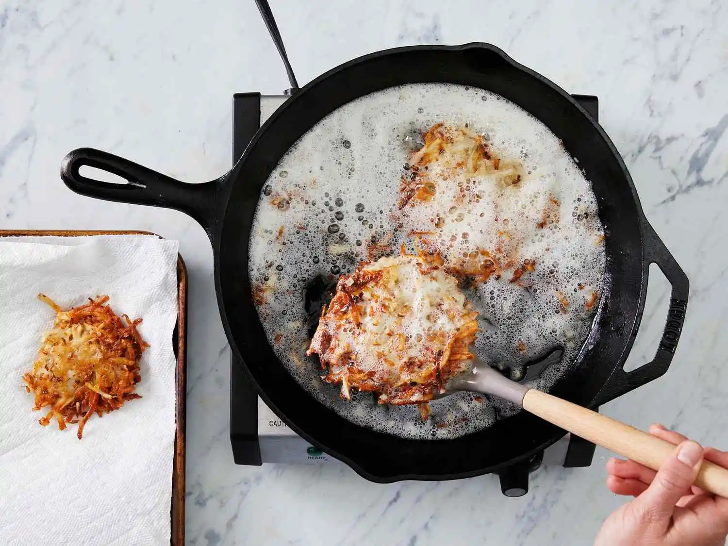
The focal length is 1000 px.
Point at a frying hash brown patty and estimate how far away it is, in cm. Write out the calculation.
Position in the image: (396, 330)
Edges: (322, 364), (464, 297)
Size in pixels = √((464 − 322)² + (364 − 297)²) = 157 px
True size ≈ 11.1 cm
Distance = focal length × true size / size in pixels = 1000 × 11.1 / 157 = 70.7 cm
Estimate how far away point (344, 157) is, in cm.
76.6
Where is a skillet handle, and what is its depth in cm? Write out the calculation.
Position in the image: (670, 325)
Edges: (636, 388), (672, 256)
Size in pixels = √((672 − 636)² + (388 − 256)²) = 137 px
True size ≈ 9.4 cm
Distance = focal length × true size / size in pixels = 1000 × 9.4 / 137 = 68.6 cm
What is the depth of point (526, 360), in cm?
76.7
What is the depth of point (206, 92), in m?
0.862
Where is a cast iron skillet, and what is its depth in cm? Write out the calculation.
Position in the image: (236, 231)
Edges: (61, 174), (681, 319)
Size in pixels = √((681 − 61)² + (319 − 174)²) = 637 px
True size ≈ 47.4 cm
Distance = focal length × true size / size in pixels = 1000 × 47.4 / 637 = 74.4 cm
